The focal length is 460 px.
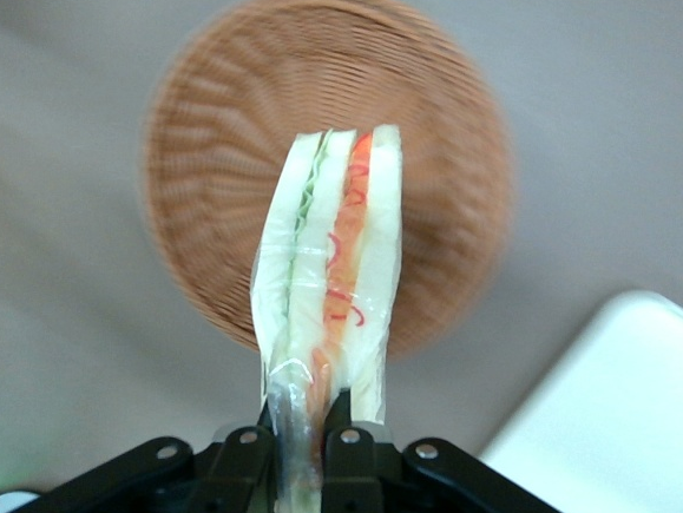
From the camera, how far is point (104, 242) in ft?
1.516

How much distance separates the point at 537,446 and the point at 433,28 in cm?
37.3

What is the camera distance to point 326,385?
5.51 inches

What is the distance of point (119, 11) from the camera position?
40.0 cm

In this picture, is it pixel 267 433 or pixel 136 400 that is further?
pixel 136 400

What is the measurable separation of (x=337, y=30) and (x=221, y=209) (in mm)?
181

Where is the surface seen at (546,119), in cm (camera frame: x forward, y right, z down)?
(35.7, 16.2, -10.8)

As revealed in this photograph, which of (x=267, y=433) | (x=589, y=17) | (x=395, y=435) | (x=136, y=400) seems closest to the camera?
(x=267, y=433)

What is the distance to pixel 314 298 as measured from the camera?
0.506ft

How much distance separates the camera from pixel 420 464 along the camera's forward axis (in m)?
0.104

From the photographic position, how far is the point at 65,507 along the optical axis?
3.62 inches

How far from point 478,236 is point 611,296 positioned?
140 mm

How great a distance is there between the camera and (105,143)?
434mm

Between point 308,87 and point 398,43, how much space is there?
0.280 ft

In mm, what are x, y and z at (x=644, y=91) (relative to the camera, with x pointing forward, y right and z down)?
(340, 229, -125)

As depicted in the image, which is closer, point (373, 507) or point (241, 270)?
point (373, 507)

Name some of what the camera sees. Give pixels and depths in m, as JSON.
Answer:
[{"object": "sandwich", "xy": [329, 273], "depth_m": 0.160}, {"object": "reddish-brown wicker basket", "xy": [445, 129], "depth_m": 0.354}, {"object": "tray", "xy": [628, 425], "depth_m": 0.404}]

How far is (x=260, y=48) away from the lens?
0.358 m
